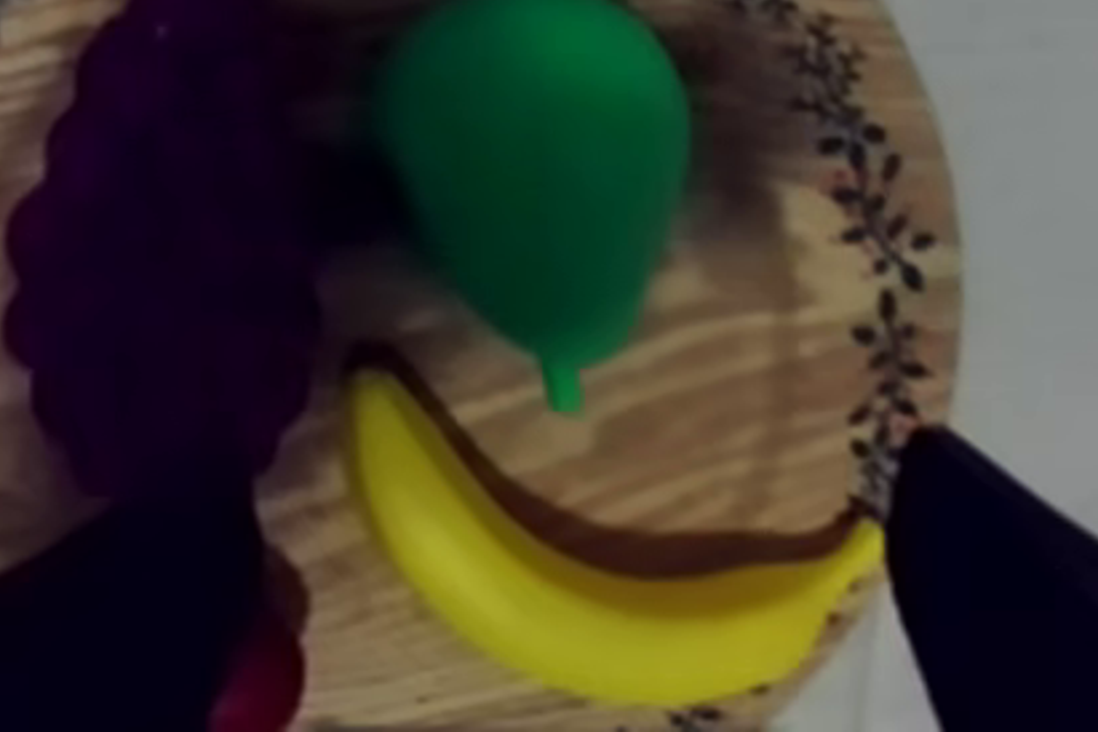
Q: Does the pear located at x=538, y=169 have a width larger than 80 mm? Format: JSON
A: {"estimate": false}
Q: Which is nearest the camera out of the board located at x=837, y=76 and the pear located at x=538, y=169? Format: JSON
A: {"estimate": "pear"}
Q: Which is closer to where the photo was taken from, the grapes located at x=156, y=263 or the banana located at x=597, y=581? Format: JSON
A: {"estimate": "grapes"}
